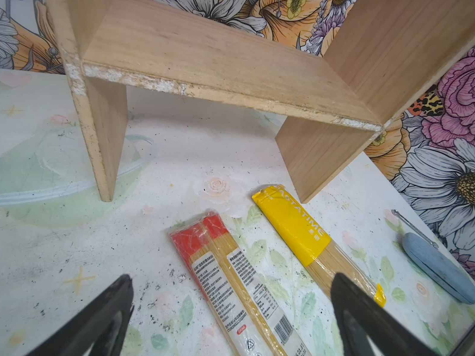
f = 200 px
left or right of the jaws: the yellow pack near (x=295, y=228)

Right

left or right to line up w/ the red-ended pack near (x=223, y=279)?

Left

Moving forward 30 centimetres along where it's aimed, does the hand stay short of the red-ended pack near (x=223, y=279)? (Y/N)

N

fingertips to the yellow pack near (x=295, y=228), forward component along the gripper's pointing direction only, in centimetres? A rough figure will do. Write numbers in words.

Twenty-three centimetres

